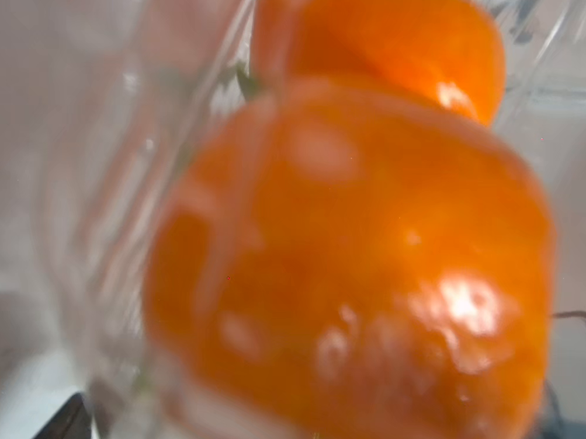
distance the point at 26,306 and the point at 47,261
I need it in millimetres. Approximately 12 mm.
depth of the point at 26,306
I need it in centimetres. Approximately 9.4 cm.
